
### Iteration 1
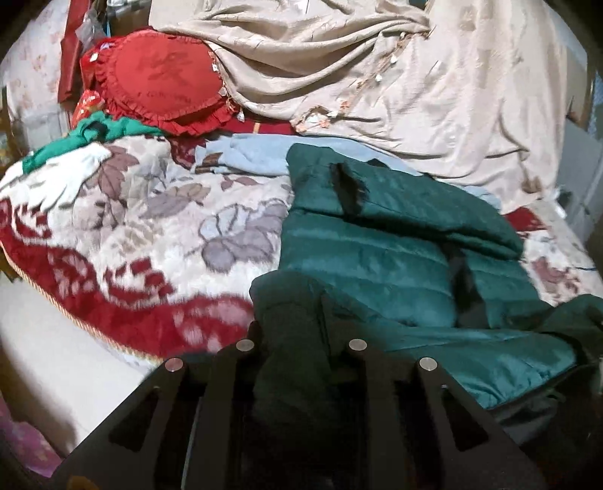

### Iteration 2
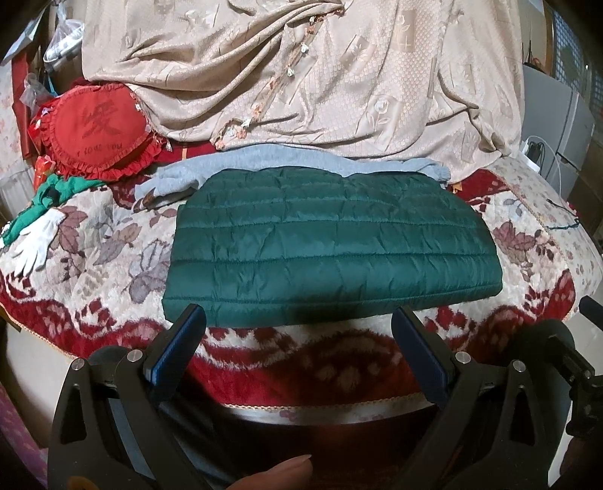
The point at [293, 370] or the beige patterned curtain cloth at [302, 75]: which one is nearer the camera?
the point at [293, 370]
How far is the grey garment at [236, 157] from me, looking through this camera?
0.514 m
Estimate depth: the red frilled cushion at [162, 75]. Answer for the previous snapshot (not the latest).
0.362 m
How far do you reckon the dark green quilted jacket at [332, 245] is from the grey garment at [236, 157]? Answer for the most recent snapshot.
0.400 m
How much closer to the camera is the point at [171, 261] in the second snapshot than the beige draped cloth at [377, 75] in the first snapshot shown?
0.232 m
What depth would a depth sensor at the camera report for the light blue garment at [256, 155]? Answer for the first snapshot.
0.436 m
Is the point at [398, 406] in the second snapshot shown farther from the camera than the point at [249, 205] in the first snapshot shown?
nope
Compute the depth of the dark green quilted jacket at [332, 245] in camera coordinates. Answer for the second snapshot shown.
0.229 m
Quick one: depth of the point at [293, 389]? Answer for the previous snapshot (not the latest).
0.069 m
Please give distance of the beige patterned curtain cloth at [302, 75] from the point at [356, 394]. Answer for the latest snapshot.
0.699 m
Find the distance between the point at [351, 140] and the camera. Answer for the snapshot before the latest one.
0.518 m
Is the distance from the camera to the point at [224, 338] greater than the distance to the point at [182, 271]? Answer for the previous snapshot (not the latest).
nope
